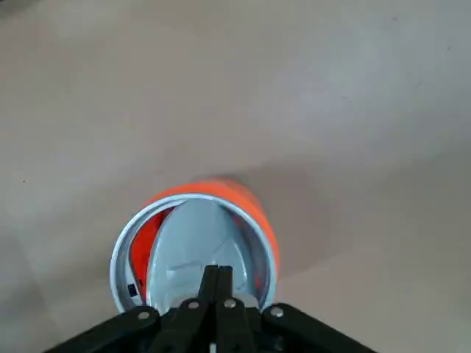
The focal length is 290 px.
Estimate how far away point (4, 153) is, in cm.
49.0
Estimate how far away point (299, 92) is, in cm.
47.1
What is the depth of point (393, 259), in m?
0.48
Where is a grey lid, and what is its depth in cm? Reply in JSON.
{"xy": [199, 235], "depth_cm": 27.3}
